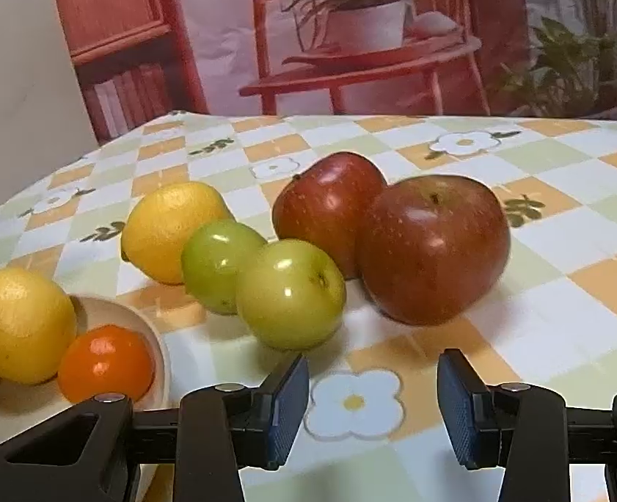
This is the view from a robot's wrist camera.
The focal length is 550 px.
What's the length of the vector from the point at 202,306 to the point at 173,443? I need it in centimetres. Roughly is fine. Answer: 20 cm
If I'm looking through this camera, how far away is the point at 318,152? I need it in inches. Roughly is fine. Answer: 18 in or so.
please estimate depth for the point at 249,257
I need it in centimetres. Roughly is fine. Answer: Roughly 25 cm from the viewpoint.
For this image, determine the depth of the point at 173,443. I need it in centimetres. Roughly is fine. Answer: It's about 9 cm away.
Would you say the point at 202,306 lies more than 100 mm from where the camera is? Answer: Yes.
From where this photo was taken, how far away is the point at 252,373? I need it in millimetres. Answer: Depth: 231 mm.
